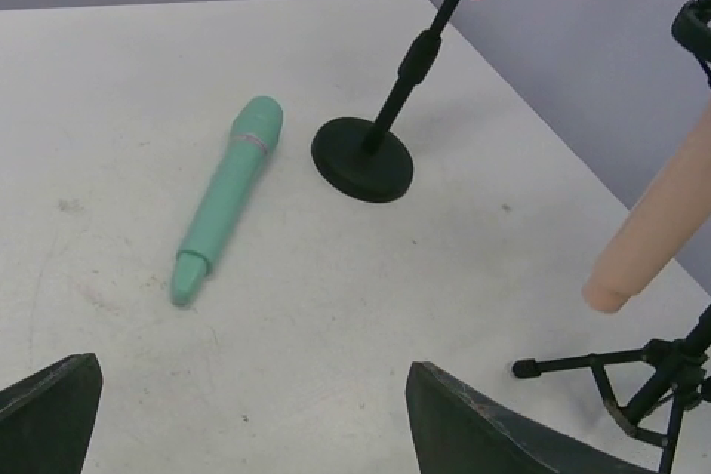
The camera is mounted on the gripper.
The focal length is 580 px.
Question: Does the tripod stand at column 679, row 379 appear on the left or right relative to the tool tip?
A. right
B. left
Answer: A. right

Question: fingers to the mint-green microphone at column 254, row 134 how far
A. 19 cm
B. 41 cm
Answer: B. 41 cm

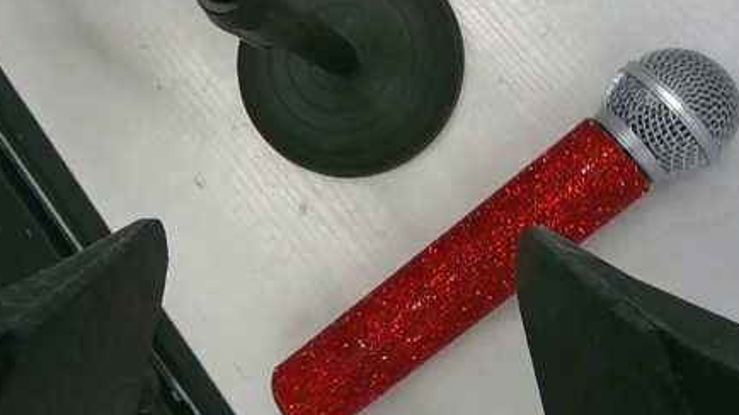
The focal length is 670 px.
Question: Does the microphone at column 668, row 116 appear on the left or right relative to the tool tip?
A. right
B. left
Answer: A. right

